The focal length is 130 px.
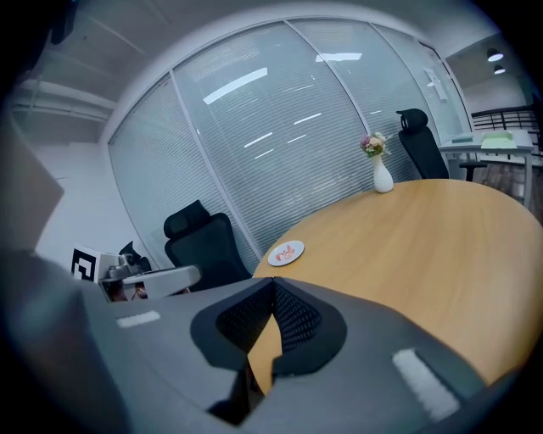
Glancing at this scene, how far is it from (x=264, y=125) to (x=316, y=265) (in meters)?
0.81

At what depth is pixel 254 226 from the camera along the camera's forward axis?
89.2 cm

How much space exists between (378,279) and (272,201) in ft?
2.31

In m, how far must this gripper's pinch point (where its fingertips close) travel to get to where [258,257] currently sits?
0.86

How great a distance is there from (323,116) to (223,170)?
2.437ft

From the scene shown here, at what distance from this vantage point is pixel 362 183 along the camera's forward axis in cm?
75.7

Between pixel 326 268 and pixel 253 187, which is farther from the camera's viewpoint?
pixel 253 187

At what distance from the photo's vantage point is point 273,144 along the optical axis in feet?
2.42

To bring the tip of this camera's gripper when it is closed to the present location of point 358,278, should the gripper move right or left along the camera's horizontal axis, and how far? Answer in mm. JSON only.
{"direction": "right", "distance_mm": 199}

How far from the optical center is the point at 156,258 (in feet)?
3.31

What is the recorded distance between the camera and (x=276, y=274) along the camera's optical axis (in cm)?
40.2

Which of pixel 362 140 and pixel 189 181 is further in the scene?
pixel 189 181

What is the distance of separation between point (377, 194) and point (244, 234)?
2.787ft

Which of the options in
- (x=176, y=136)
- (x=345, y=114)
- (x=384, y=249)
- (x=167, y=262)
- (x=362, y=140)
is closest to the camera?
(x=384, y=249)

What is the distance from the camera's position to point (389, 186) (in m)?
0.51

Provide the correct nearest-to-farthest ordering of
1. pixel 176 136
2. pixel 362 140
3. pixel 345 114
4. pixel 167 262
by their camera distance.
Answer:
pixel 362 140
pixel 345 114
pixel 176 136
pixel 167 262

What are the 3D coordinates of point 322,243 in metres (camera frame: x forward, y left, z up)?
(0.438, -0.181, -0.103)

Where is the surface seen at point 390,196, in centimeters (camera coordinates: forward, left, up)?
(47.2, -55.2, 8.9)

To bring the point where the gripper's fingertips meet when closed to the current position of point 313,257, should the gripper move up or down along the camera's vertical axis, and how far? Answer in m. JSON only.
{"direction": "down", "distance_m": 0.084}

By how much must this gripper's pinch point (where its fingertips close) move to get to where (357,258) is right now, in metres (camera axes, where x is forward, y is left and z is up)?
(0.188, -0.232, -0.061)

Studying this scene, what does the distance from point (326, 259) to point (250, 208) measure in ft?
2.03

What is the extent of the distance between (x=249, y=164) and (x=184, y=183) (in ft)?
1.64

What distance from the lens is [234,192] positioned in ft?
2.75

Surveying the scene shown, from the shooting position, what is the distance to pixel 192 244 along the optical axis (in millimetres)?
760

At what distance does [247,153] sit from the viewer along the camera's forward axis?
2.502 ft

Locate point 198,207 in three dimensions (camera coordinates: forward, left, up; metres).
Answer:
(0.749, 0.468, 0.051)
